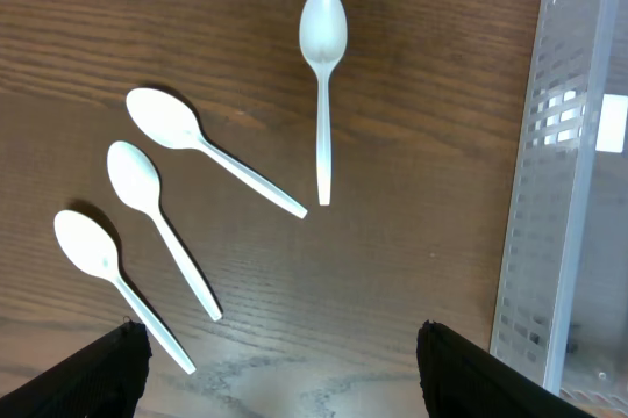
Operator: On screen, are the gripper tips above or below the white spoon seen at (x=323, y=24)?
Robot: below
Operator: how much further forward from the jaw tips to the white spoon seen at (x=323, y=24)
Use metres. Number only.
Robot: 0.254
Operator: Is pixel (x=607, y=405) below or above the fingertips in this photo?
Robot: below
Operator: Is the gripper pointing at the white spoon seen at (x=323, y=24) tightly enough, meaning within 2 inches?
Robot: no
